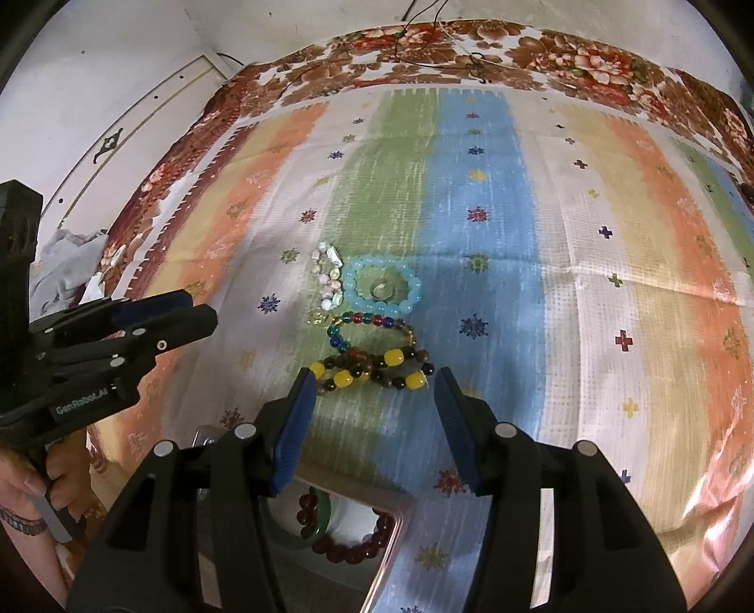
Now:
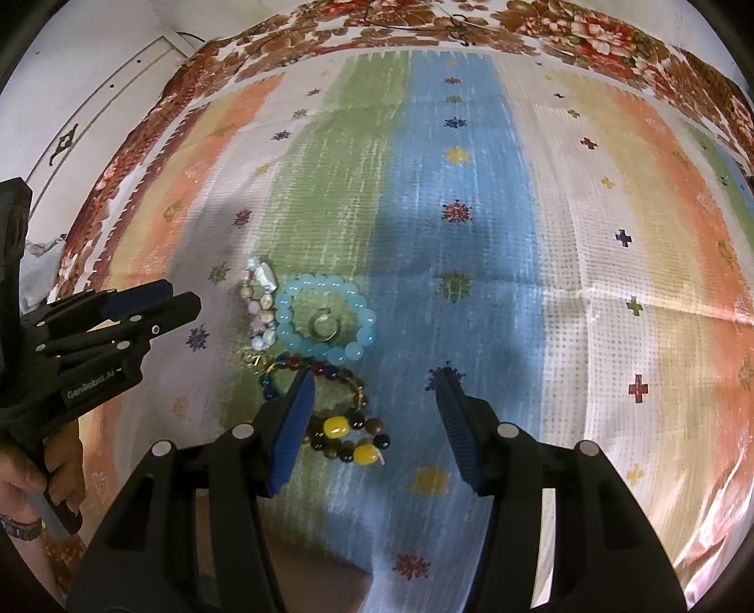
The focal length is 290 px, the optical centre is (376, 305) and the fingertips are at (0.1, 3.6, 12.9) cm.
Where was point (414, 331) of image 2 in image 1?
[449, 292]
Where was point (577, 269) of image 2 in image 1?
[567, 252]
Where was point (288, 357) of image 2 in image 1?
[352, 314]
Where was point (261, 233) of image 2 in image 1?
[326, 227]
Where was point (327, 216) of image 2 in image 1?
[381, 216]
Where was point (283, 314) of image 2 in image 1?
[349, 283]
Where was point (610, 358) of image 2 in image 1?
[597, 315]
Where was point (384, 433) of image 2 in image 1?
[429, 362]
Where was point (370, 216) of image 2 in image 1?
[415, 217]
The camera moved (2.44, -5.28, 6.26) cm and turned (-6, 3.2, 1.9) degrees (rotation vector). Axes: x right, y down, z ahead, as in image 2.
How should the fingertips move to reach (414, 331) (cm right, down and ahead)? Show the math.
In image 1: (449, 292)
Lens distortion: small
With the camera's turn undone = (449, 292) rotated by (6, -3.2, -1.9) degrees = (432, 260)
Shift in y = 260 − 331 = -71 px
Pixels from centre = 260 − 305 = -45 px
Depth = (focal length × move down − pixels from centre × move ahead) ÷ shift = (290 × (-5.28) − (-45) × 6.26) ÷ (-71) = (-1531.2 − (-281.7)) ÷ (-71) = -1249.5 ÷ (-71) = 17.6 cm
Right of the camera = (x − centre x) × depth ÷ focal length = (414 − 376) × 17.6 ÷ 290 = 2.3 cm
Down from the camera = (y − centre y) × depth ÷ focal length = (331 − 305) × 17.6 ÷ 290 = 1.6 cm
From the fingertips = (right, down, depth) − fingertips = (2.3, 1.6, 17.6) − (0.1, 3.6, 12.9) = (2.2, -2.0, 4.7) cm
Between the fingers? no
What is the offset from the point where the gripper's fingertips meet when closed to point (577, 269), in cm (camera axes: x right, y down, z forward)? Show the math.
In image 1: (567, 252)
Lens distortion: too large to triangulate
Depth ≈ 16.3 cm
Right of the camera ≈ 13.8 cm
Down from the camera ≈ -2.5 cm
From the fingertips = (right, down, depth) − fingertips = (13.8, -2.5, 16.3) − (0.1, 3.6, 12.9) = (13.7, -6.1, 3.4) cm
Between the fingers? no
